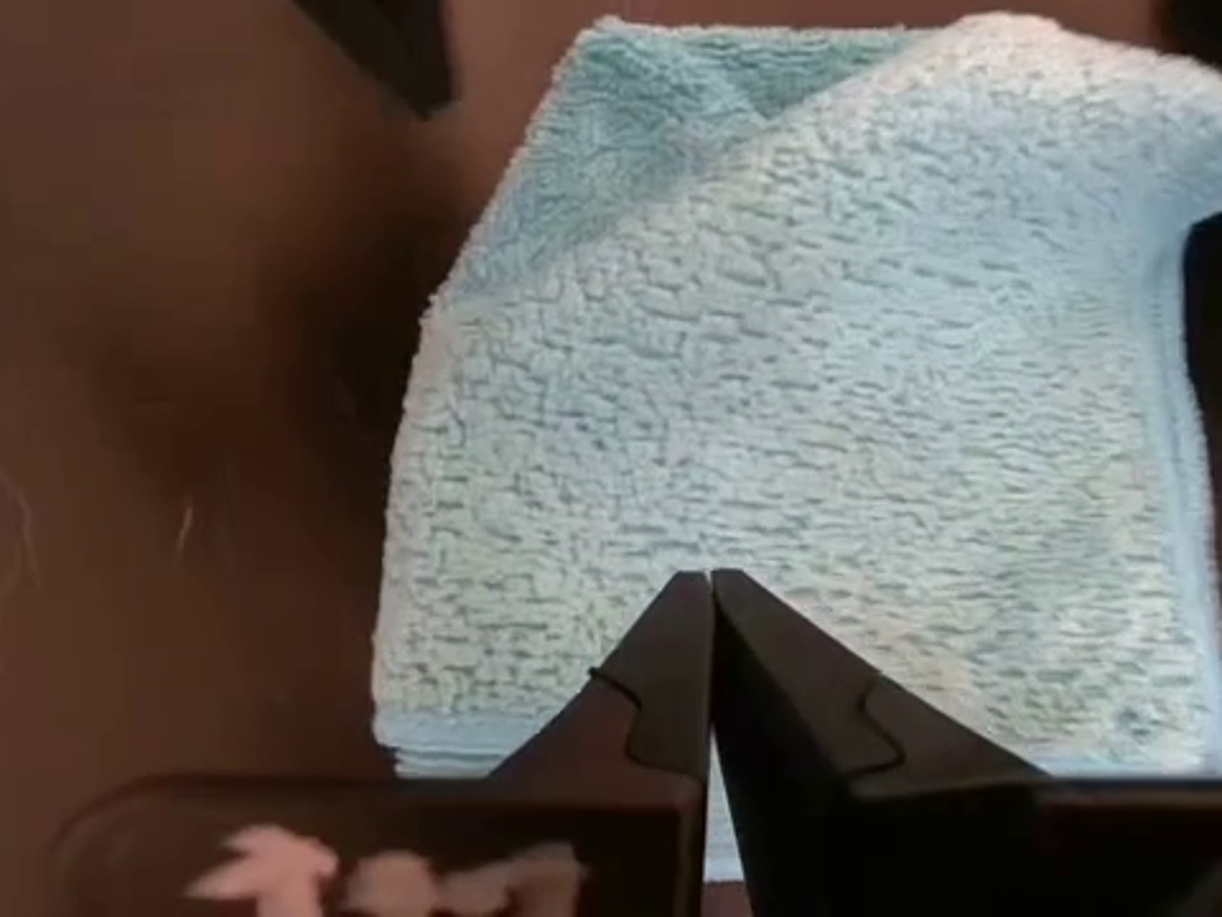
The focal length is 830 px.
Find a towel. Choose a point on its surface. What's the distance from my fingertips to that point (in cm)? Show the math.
Where the fingertips would meet: pixel (703, 603), depth ~ 10.9 cm
Towel: pixel (800, 365), depth ~ 14.4 cm
Forward = object depth - fingertip depth = 14.4 - 10.9 = 3.5 cm
Right of the fingertips ~ 2.0 cm
Down from the fingertips ~ -3.5 cm
Total distance = sqrt(forward**2 + right**2 + down**2) = sqrt(3.5**2 + 2.0**2 + (-3.5)**2) = 5.3 cm
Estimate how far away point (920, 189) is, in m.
0.143
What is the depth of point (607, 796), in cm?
3.4
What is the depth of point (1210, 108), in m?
0.141
